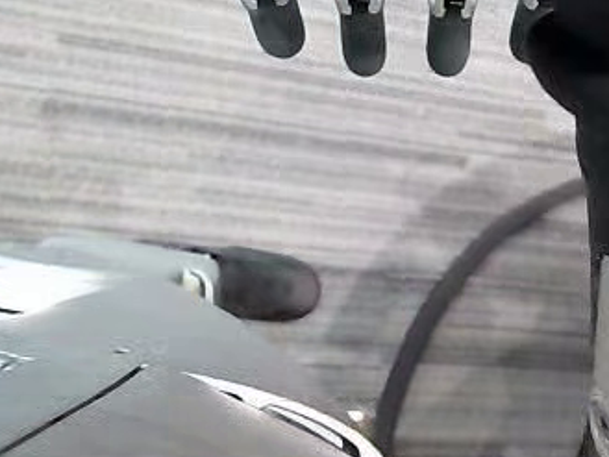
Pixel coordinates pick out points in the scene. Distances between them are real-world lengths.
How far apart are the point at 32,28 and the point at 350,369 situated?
439mm

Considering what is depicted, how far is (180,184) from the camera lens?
0.57m

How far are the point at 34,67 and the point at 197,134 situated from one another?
0.504 ft

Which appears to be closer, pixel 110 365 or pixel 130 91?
pixel 110 365

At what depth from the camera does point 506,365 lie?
1.832ft

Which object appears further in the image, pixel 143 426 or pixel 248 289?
pixel 248 289

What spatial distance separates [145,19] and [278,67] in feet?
0.43

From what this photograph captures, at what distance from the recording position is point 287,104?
58.5cm

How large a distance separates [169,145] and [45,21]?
16.0 centimetres

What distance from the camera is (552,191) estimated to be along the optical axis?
58.6 cm

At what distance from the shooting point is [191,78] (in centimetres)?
58.2

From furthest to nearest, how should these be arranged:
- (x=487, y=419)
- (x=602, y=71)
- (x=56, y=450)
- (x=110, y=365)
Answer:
(x=487, y=419) > (x=110, y=365) > (x=56, y=450) > (x=602, y=71)

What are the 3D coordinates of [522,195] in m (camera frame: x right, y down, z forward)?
(0.240, -0.036, 0.584)

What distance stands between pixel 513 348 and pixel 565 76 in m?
0.55

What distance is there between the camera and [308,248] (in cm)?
57.0

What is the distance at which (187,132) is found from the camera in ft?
1.89

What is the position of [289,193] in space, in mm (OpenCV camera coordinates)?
(-13, -36, 575)

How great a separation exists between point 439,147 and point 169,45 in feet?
0.95

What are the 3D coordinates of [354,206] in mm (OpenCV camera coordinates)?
(52, -23, 577)

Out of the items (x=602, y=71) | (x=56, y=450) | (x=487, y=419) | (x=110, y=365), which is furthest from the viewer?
(x=487, y=419)

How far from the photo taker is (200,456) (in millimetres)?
116

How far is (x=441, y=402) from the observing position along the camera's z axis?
1.814 feet

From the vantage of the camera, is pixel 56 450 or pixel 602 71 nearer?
pixel 602 71
